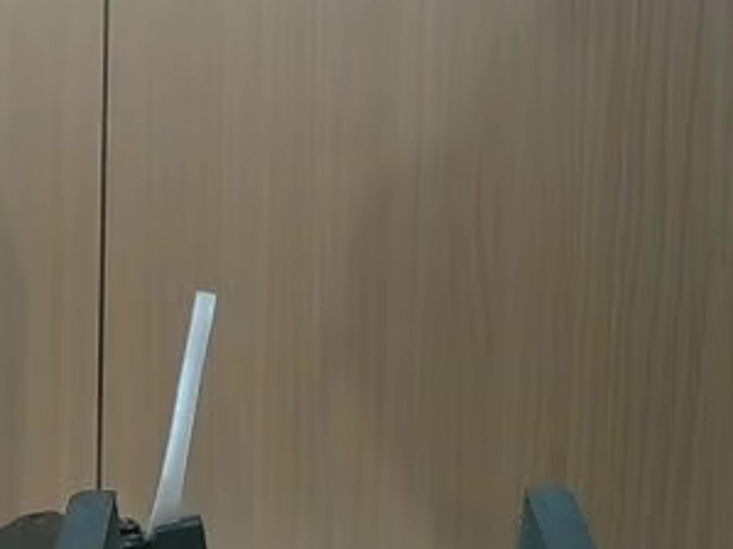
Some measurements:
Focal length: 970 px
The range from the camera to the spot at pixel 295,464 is 540mm.
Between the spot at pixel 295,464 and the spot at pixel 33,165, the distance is 355mm.
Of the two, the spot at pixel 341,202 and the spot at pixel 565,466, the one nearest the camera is the spot at pixel 565,466.
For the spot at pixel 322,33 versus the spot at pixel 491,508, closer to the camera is the spot at pixel 491,508.
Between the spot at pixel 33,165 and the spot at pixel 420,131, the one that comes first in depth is the spot at pixel 420,131.
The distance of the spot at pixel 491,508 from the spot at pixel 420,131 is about 181mm.
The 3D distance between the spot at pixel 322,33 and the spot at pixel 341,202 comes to 91mm.
